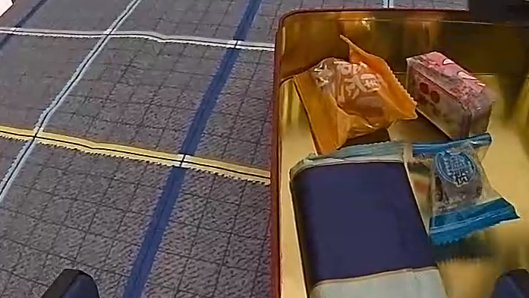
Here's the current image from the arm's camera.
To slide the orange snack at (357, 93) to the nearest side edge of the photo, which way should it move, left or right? Right.
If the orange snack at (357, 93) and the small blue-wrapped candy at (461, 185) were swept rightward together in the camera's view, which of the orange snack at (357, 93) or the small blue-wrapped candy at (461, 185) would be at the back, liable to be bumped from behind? The orange snack.
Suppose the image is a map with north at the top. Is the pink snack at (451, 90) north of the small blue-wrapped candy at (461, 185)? Yes.
